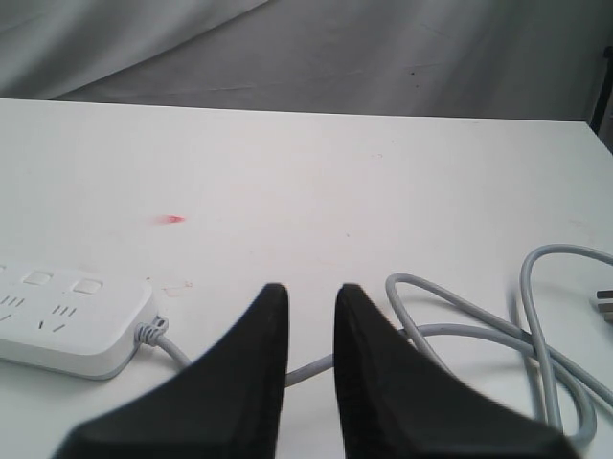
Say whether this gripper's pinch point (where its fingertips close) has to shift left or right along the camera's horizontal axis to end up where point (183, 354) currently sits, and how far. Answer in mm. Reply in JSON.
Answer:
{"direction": "left", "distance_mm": 85}

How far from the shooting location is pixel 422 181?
1.704 feet

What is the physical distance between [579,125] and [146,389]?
614mm

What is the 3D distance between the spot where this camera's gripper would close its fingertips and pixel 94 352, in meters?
0.225

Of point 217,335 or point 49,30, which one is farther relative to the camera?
point 49,30

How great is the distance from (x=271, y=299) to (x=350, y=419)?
0.029 m

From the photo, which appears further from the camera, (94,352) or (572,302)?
(572,302)

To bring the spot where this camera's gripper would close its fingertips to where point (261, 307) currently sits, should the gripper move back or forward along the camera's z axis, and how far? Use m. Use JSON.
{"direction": "back", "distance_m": 0.019}

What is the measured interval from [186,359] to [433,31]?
3.433 ft

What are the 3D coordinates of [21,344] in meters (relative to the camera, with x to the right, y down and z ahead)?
(-0.179, 0.085, 0.300)

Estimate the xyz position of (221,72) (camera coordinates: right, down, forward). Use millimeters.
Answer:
(-217, -353, 1221)

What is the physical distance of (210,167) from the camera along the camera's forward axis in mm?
549

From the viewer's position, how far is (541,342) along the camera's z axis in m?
0.322

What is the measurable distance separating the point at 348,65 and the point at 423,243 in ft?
2.822

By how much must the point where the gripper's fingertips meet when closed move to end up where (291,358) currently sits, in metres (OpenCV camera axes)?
(-0.011, 0.069, 0.205)

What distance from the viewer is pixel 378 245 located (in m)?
0.427

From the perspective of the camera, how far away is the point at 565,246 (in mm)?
389

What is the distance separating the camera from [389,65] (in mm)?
1187

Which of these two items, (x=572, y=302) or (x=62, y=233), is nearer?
(x=572, y=302)

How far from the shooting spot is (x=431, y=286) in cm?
36.9

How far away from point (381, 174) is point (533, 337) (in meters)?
0.251

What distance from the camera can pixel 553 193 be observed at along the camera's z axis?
0.496 m

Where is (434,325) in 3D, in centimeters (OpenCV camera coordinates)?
(9.2, 8.3, 33.9)

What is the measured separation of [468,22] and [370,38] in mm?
231

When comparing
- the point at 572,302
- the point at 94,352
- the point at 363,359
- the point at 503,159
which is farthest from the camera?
the point at 503,159

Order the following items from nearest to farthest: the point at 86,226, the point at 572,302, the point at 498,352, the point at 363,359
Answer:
the point at 363,359, the point at 498,352, the point at 572,302, the point at 86,226

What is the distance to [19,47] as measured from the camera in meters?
1.215
